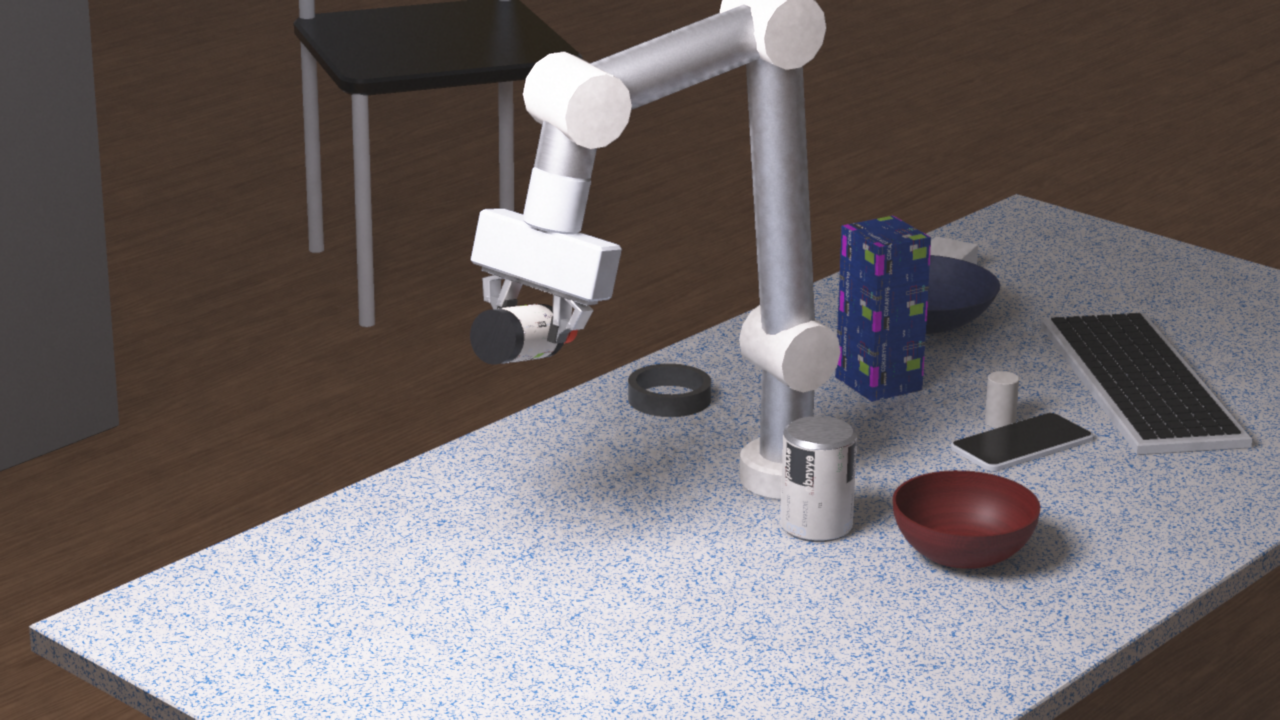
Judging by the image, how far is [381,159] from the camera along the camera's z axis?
564.7cm

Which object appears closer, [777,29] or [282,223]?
[777,29]

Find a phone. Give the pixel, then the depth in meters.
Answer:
(1021,441), 2.951 meters

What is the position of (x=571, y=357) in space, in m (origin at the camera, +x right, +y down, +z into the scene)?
(-0.119, -0.004, 4.718)

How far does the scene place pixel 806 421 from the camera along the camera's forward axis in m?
2.751

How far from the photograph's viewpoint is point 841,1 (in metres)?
6.757

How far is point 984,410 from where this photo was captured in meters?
3.043

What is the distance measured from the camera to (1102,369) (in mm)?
3109

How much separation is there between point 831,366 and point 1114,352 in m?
0.505

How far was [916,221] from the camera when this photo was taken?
5347mm

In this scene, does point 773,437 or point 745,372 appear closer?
point 773,437

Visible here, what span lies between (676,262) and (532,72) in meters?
2.554

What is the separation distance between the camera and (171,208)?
17.614 ft

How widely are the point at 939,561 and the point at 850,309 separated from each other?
0.465m

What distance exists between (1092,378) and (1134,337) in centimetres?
13.1

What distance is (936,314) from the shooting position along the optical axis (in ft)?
10.437

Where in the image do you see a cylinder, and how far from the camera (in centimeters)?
[1001, 399], 298.4 centimeters

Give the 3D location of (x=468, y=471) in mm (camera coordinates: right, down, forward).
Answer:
(-182, 119, 2887)

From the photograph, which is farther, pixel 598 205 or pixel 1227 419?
pixel 598 205
